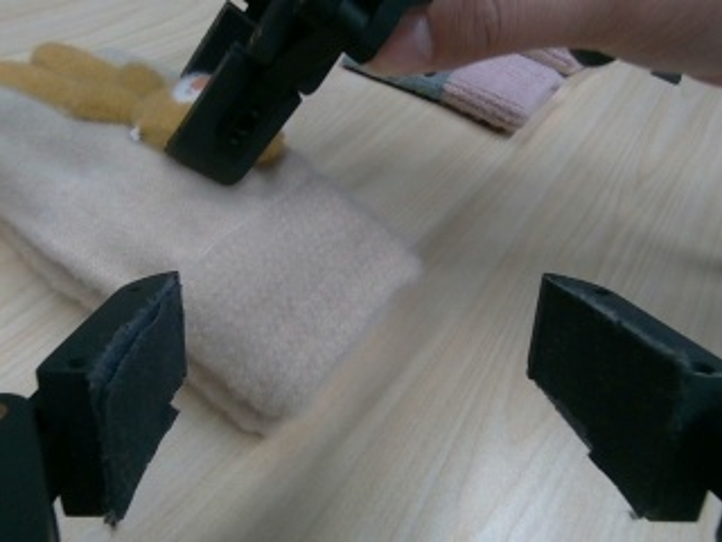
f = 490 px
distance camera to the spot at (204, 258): 15 centimeters
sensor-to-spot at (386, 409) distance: 17 centimeters
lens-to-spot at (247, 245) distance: 16 centimeters
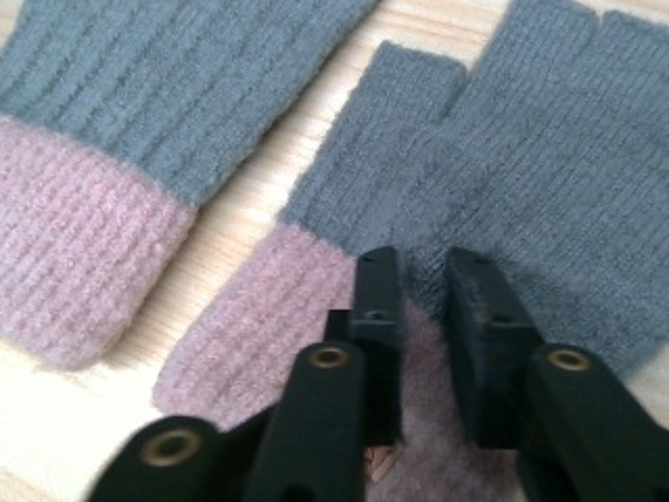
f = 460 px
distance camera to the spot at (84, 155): 13 centimeters
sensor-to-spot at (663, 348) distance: 9 centimeters
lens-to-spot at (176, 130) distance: 13 centimeters
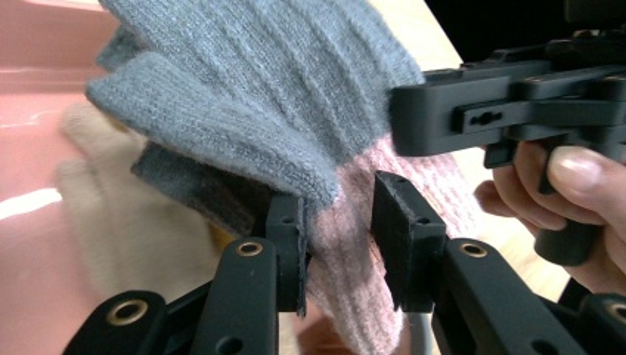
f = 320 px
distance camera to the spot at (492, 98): 11 centimeters
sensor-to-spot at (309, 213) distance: 9 centimeters
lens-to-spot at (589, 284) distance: 18 centimeters
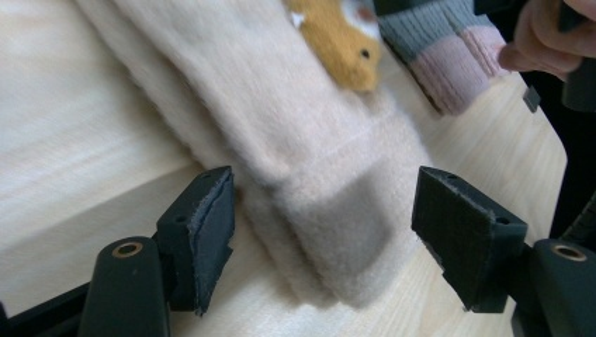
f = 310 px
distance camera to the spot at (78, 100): 10 centimeters
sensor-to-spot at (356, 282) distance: 11 centimeters
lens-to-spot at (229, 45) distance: 10 centimeters
